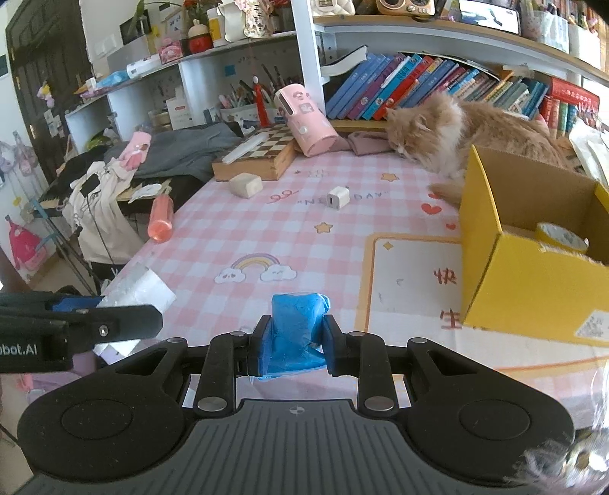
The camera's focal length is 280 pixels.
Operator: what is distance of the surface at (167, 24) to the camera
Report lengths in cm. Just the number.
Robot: 74.8
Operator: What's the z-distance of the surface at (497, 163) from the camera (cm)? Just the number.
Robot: 30.7
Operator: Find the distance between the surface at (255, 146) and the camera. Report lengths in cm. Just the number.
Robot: 59.0
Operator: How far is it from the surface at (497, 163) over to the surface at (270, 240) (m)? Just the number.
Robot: 0.344
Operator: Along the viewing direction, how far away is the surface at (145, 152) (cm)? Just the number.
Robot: 69.2
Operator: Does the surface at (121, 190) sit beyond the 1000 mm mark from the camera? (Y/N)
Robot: N
